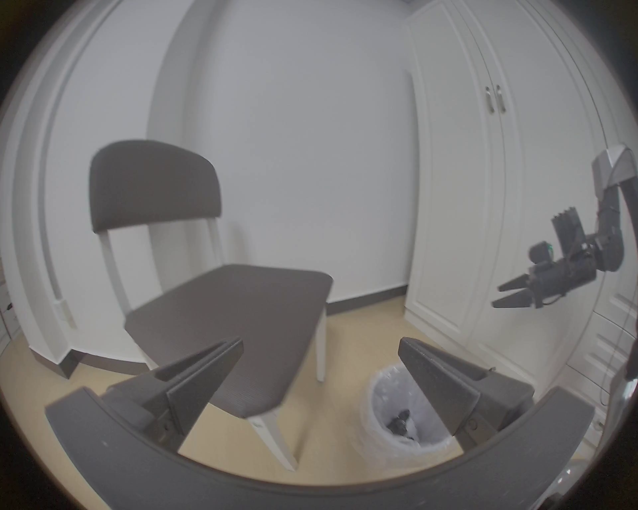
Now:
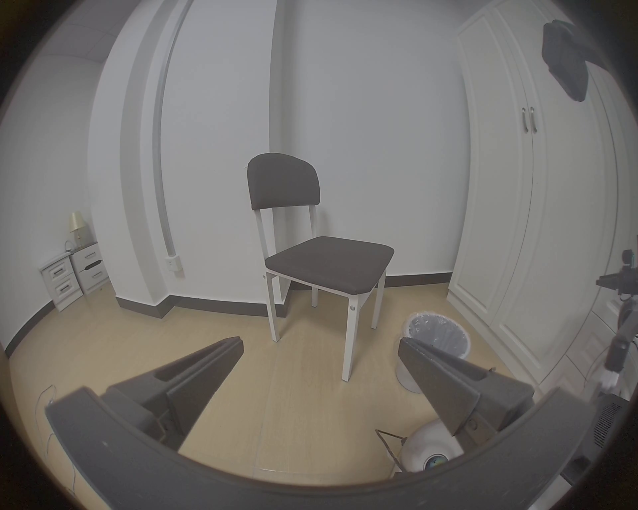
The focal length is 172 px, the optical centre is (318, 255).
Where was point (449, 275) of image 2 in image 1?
[404, 289]
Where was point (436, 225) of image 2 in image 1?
[382, 235]
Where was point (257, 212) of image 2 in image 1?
[103, 236]
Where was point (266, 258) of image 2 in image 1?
[128, 313]
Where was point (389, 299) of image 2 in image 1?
[335, 332]
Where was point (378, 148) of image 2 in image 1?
[307, 143]
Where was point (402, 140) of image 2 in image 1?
[337, 135]
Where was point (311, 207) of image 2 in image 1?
[210, 222]
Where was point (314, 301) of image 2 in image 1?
hidden
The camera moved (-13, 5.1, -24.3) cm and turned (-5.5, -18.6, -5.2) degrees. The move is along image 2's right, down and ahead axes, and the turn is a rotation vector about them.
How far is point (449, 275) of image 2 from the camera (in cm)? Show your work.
Same point in image 1: (404, 289)
Lens distortion: too large to triangulate
Depth by eye: about 115.6 cm
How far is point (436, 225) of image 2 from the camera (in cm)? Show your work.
Same point in image 1: (382, 235)
Lens distortion: too large to triangulate
Depth by eye: about 102.3 cm
